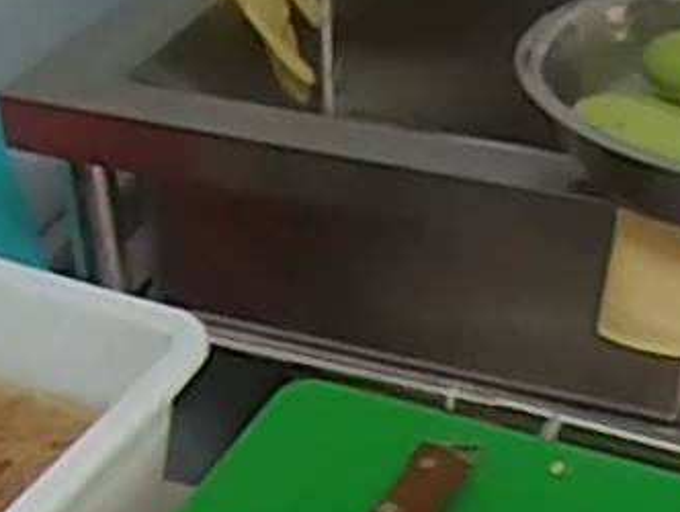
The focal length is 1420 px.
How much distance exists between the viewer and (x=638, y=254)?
0.991m

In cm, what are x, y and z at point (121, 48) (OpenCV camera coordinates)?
(-20.1, -19.2, 133.0)

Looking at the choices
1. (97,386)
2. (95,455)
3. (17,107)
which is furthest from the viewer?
(17,107)

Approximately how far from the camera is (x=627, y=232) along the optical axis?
986 millimetres

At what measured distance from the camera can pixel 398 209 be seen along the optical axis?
1129mm

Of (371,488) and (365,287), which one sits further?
(365,287)

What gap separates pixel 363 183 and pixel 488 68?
0.537 meters

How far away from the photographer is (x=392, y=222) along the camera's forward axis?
1.146 m

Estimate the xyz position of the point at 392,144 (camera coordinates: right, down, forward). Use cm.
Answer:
(4.0, -8.5, 108.4)

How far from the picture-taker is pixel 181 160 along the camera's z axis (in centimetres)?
116.3

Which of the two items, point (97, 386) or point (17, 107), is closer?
point (97, 386)

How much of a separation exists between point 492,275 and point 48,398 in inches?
21.20

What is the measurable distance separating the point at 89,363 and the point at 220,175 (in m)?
0.457

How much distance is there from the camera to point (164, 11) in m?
1.367

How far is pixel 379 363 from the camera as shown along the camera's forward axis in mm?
1287

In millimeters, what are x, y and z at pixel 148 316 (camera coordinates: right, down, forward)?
(-92, 29, 689)

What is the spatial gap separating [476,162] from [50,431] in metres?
0.443

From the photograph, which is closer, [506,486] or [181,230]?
[506,486]

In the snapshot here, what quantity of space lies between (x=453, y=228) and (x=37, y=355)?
481 mm

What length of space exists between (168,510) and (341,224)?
44.6 cm

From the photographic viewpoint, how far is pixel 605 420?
3.963 feet

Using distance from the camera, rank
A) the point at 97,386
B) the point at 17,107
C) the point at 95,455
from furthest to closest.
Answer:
the point at 17,107
the point at 97,386
the point at 95,455

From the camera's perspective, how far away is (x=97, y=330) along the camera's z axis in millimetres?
705
